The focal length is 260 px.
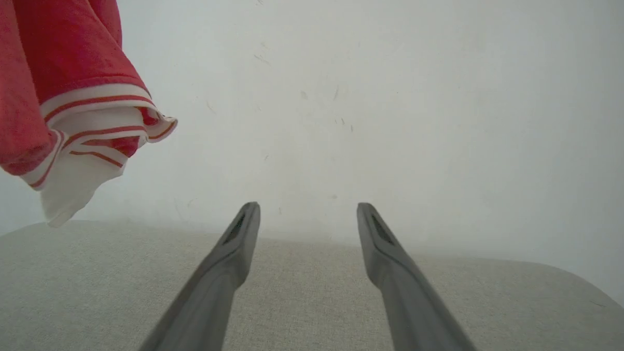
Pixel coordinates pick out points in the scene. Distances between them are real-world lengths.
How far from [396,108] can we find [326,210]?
0.849ft

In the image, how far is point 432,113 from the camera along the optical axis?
0.48 m

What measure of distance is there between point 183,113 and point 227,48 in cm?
16.8

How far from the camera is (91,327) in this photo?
26.1 centimetres

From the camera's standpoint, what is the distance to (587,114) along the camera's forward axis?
445mm

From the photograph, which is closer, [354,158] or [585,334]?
[585,334]

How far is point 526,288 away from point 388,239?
42.8 cm

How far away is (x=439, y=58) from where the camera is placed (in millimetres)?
455

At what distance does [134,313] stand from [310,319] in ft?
0.66

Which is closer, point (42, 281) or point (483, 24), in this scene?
point (42, 281)

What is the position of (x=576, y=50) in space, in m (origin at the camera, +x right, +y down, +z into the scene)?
(0.449, -0.214, 0.418)

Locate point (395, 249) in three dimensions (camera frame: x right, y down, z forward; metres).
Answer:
(0.026, 0.023, 0.082)

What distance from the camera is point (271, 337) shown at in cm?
26.2

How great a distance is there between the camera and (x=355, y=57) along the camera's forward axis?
0.47m

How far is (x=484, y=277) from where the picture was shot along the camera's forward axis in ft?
1.26

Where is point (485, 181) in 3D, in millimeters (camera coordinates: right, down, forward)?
(345, 12, 510)

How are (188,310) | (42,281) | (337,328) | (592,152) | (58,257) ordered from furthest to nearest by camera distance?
(592,152) > (58,257) > (42,281) > (337,328) > (188,310)

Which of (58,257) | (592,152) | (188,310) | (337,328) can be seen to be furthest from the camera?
(592,152)

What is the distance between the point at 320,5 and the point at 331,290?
469 mm

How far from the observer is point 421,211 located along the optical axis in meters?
0.55

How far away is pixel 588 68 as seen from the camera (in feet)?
1.39

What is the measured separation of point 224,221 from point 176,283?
29.6 centimetres

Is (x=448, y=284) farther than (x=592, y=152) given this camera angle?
No
